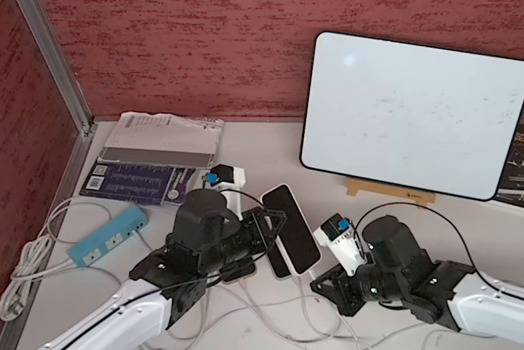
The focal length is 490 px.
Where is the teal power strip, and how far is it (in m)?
(84, 253), 0.951 m
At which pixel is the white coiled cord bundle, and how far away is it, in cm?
(9, 305), 91.6 cm
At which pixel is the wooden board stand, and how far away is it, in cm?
(422, 199), 103.2 cm
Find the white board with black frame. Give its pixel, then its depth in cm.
(447, 121), 96.9 cm
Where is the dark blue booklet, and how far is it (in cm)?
(156, 183), 106.9 cm
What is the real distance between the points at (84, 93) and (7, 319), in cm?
54.8
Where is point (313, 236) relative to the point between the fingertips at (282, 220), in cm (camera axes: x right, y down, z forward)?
5.0, 2.3, -3.0
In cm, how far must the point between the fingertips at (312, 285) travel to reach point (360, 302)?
10.3
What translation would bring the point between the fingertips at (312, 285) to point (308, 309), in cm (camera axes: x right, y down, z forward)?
-0.5, 6.6, 8.1
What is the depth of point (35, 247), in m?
1.015
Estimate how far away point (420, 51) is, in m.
0.944
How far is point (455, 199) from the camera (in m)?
1.034
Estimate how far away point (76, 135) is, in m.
1.261
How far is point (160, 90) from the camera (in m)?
1.205
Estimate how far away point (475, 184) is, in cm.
100.8
